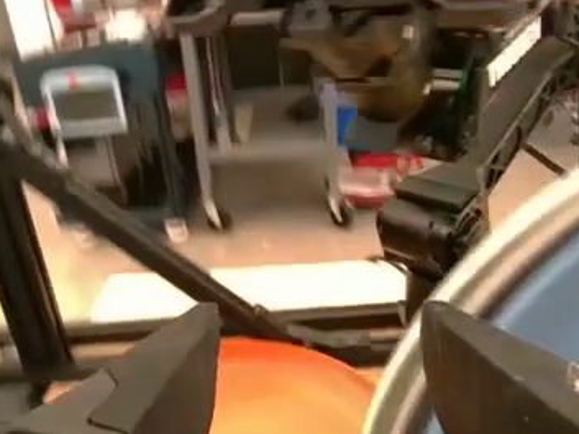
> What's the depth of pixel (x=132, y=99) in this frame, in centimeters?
approx. 207.6 cm
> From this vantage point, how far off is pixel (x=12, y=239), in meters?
approx. 0.418 m
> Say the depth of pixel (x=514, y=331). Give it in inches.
approx. 5.9 in
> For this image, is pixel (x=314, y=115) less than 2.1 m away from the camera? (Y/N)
N
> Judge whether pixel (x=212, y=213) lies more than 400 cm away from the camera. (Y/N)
N
